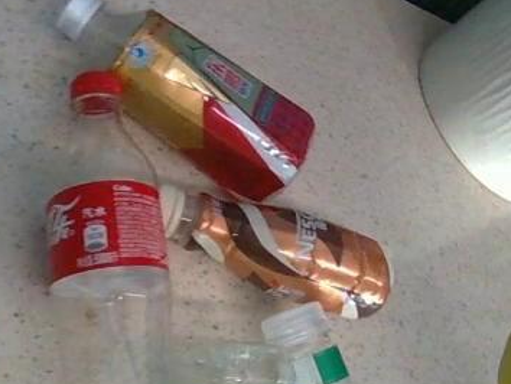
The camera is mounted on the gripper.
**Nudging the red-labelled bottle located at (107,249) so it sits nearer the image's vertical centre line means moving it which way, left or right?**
Right

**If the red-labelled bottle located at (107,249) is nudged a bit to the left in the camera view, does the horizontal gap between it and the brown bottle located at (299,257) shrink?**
No

